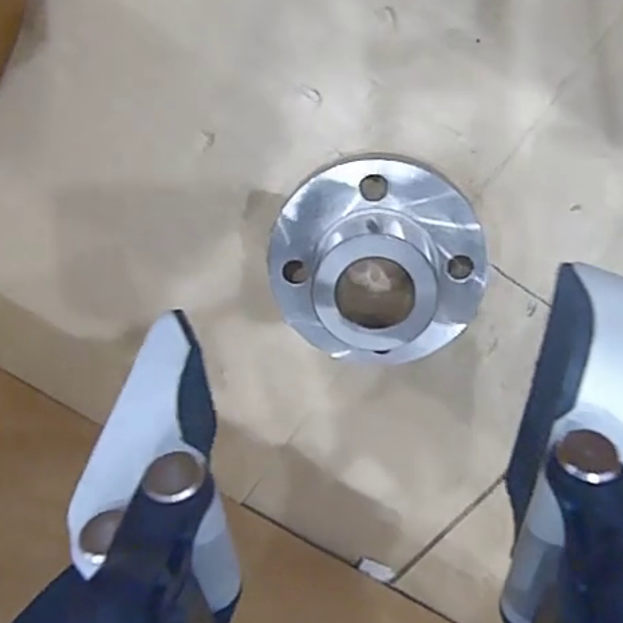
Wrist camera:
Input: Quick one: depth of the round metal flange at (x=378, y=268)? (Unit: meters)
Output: 0.17 meters
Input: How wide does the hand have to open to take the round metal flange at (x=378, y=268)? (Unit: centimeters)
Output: 6 centimeters
